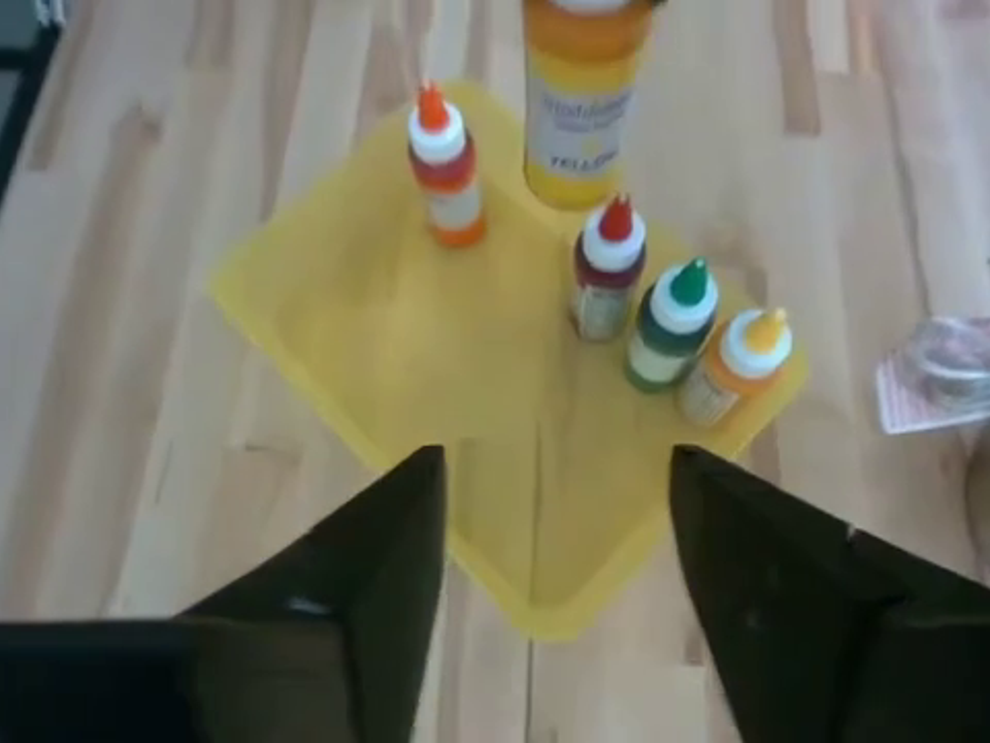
Need the vertical delta between the gripper's pointing axis and the small bottle at (x=440, y=137) in tool coordinates. 46 mm up
Checking: how far is the small bottle at (x=440, y=137) from my camera right now? 328 mm
distance from fingertips to the yellow tray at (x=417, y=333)? 299 mm
